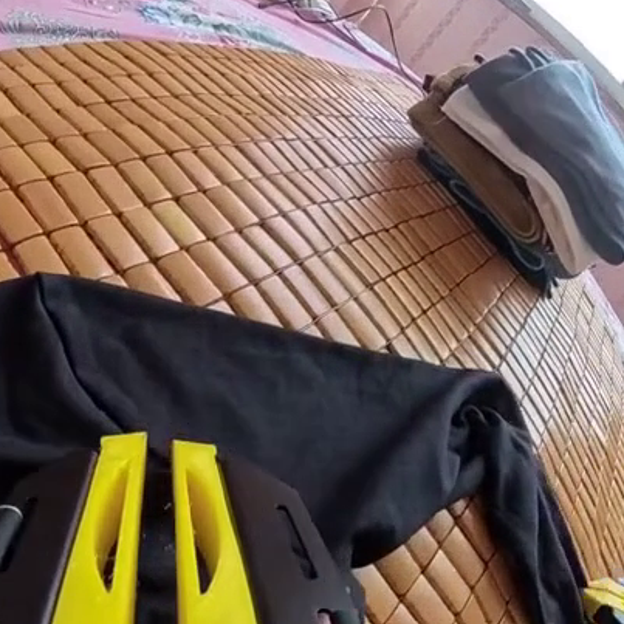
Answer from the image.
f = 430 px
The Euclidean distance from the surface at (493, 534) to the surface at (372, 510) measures 5 inches.
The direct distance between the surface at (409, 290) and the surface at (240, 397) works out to 8 inches.
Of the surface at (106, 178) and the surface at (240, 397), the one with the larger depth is the surface at (106, 178).
